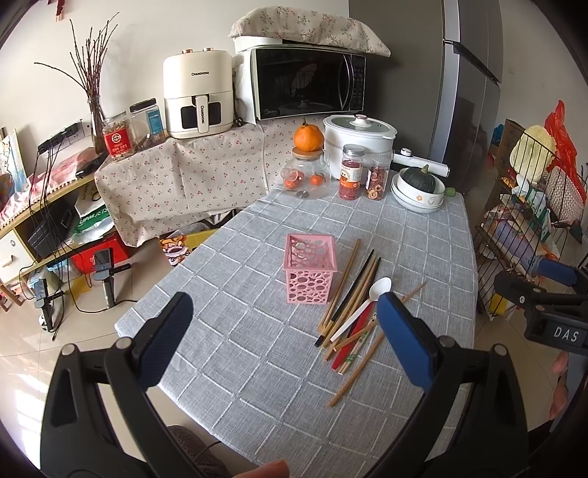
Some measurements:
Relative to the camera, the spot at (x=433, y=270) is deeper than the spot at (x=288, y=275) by 8.6 centimeters.
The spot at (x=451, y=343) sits 6.2 centimeters from the camera.
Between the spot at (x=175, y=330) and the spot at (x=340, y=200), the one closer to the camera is the spot at (x=175, y=330).
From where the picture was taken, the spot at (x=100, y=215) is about 58.6 centimeters away.
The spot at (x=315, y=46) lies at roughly 54.9 centimeters from the camera.
